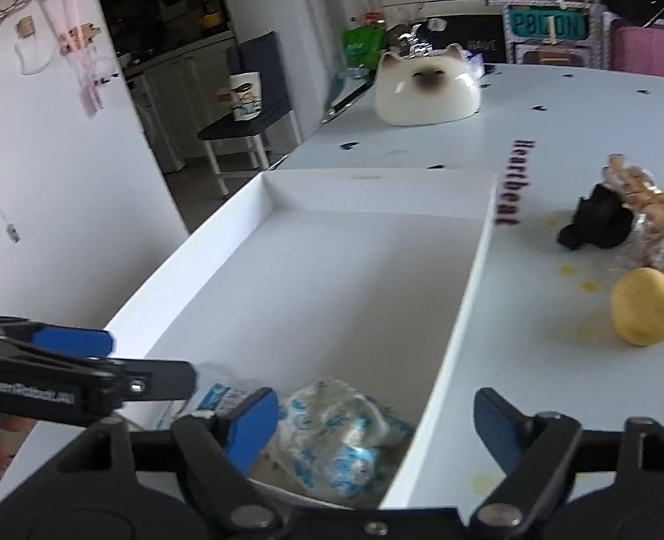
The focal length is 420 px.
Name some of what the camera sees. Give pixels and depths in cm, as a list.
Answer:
- blue-patterned soft pouch (337, 436): 19.4 cm
- shallow white box (371, 192): 43.4 cm
- white cat-face container (427, 90): 58.7 cm

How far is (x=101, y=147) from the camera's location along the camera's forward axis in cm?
118.4

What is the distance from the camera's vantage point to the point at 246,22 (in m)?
1.985

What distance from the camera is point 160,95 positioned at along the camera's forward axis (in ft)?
8.445

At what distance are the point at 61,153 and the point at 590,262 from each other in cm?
133.7

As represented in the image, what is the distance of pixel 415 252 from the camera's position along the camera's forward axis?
0.375 meters

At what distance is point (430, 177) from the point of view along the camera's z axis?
393 millimetres

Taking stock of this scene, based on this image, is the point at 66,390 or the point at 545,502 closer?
the point at 545,502

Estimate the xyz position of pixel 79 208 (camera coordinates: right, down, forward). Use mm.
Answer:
(-798, -199, 1149)

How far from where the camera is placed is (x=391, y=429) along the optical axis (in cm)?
20.0

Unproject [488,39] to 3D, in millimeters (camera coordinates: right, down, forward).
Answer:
(674, -1058, 1612)

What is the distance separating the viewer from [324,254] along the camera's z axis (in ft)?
1.336

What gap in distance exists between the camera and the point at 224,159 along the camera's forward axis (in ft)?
8.829

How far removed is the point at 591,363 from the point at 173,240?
4.970 feet

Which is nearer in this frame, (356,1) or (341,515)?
(341,515)

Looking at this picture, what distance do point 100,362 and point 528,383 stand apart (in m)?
0.243

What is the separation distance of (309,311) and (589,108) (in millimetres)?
592

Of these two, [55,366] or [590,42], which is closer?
[55,366]
